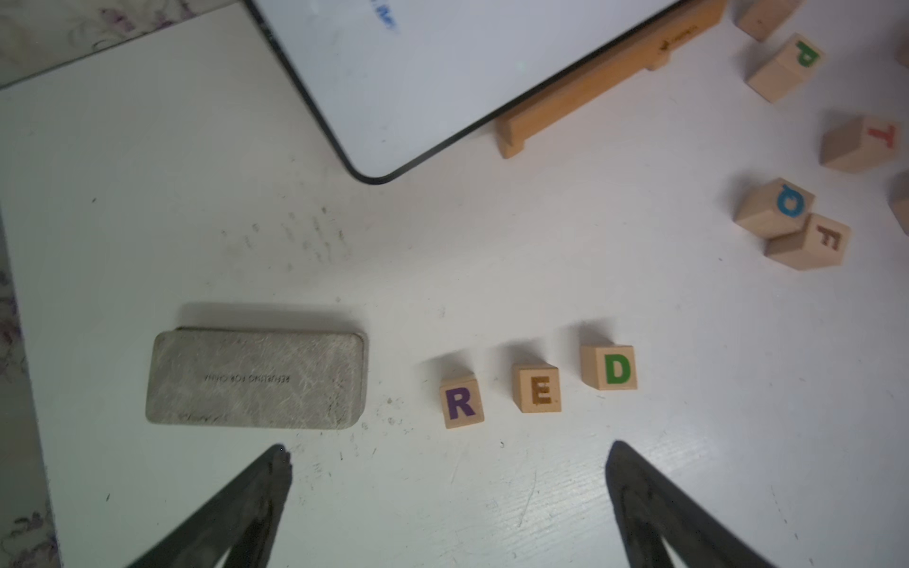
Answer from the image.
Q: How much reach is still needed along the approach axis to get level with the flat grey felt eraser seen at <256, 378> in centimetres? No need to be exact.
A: 12cm
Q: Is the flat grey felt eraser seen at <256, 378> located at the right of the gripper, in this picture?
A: no
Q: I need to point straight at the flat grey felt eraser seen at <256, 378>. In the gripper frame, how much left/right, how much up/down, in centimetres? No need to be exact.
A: left: 15cm / down: 8cm
